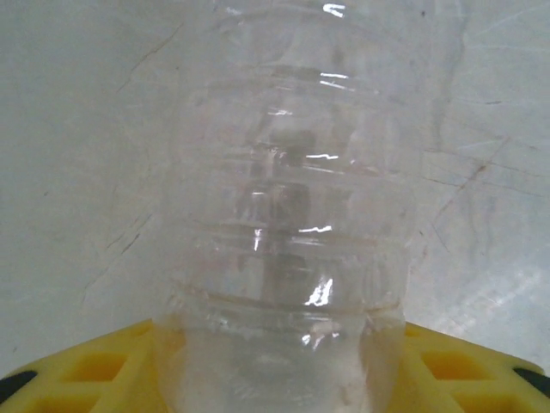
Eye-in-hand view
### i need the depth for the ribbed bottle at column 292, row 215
Around 11.4 centimetres.

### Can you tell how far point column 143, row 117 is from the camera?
Around 11.9 centimetres.

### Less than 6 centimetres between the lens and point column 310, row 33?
No.

